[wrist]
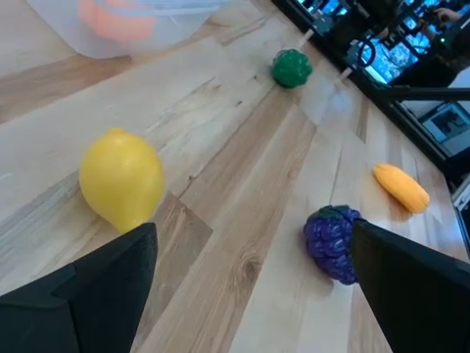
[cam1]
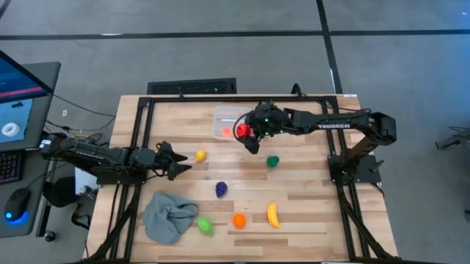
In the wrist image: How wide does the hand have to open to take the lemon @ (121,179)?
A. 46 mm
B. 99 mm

A

